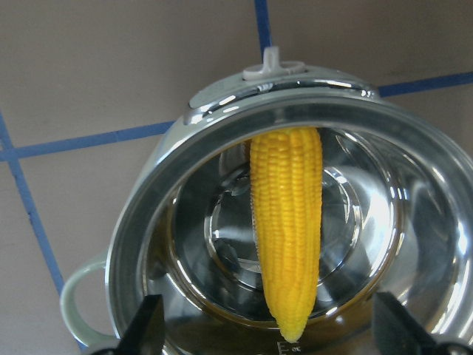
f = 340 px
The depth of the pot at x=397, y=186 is 0.250 meters.
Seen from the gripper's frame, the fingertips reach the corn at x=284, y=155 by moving 0.018 meters right, 0.066 meters up and 0.067 meters forward.
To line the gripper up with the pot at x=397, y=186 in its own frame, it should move 0.104 meters right and 0.042 meters up.
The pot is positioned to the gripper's right.
